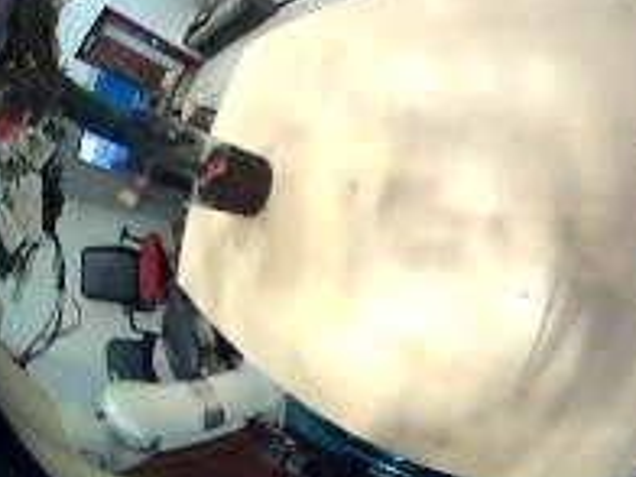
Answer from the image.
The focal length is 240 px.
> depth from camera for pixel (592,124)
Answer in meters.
about 0.123 meters
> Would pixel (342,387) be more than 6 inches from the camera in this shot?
yes
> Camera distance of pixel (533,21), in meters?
about 0.140 meters
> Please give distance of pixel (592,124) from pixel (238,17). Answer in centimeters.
about 356.1 centimeters
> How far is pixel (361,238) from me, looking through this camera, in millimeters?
about 305 millimeters
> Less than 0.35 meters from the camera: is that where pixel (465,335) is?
yes
